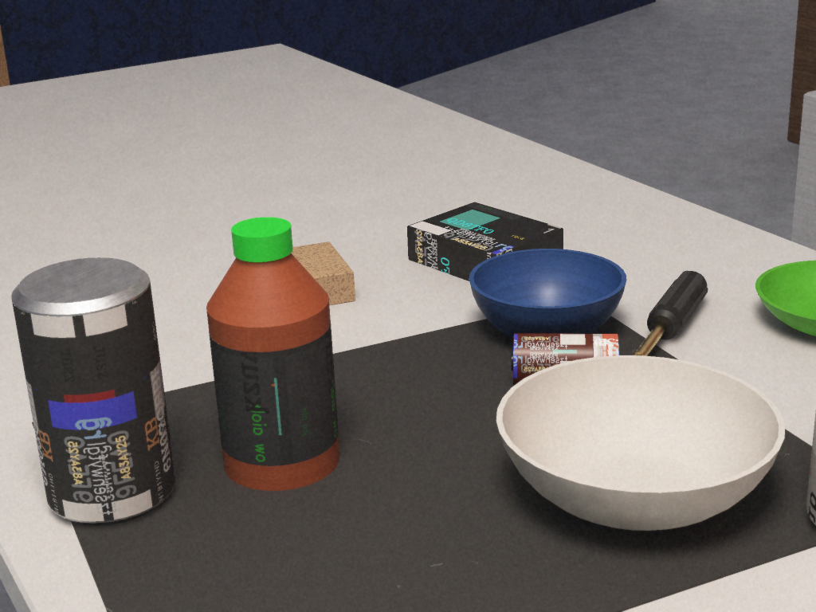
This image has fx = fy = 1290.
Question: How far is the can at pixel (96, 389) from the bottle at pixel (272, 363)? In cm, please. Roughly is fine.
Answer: 9cm.

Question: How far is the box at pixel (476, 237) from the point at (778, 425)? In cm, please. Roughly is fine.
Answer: 35cm.

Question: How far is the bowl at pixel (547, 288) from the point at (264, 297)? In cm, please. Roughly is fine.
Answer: 28cm.

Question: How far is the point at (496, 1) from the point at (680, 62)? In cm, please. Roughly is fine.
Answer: 69cm.

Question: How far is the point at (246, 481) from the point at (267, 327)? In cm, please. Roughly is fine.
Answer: 9cm.

